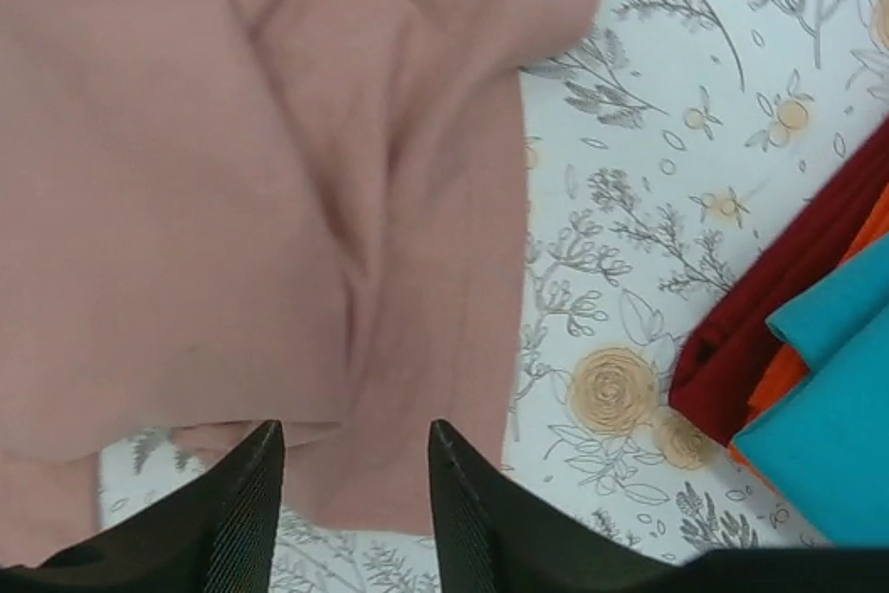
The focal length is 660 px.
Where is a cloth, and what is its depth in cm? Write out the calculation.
Location: (726, 353)
Edge pixels: (692, 421), (847, 161)
Span in the image = √((847 - 692)² + (421 - 161)²) = 303 px
True span ≈ 13.0 cm
Depth = focal length × true span / span in the image = 660 × 13.0 / 303 = 28.3 cm
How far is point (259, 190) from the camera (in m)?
0.263
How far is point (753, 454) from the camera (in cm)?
22.8
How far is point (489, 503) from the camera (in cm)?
9.5
